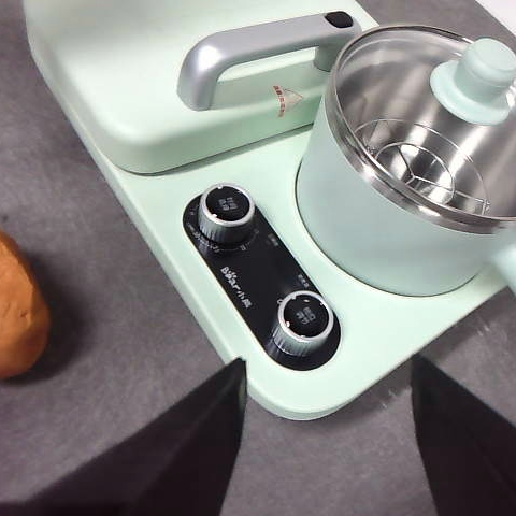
**from the fingertips, is the orange-brown potato near [14, 321] under 400 millimeters away
True or false?**
True

**from the fingertips, is the lid near [397, 102] under 500 millimeters away
True or false?**
True

**from the fingertips, is the silver handle near [225, 48] under 400 millimeters away
True or false?**
True

